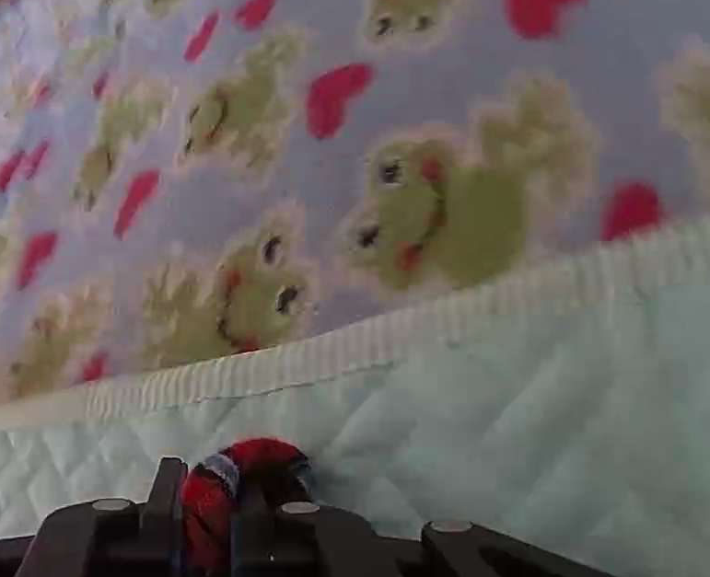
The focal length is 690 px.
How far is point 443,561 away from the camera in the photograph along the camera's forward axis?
0.264ft

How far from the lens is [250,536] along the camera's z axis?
0.093 metres

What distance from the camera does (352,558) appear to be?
0.083 metres

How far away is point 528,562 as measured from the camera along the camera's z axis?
0.266ft

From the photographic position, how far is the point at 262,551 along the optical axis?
90mm

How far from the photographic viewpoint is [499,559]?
84 millimetres

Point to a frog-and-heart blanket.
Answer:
(448, 80)

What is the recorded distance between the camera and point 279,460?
121mm

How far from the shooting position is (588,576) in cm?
7.9

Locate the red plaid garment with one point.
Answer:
(208, 513)
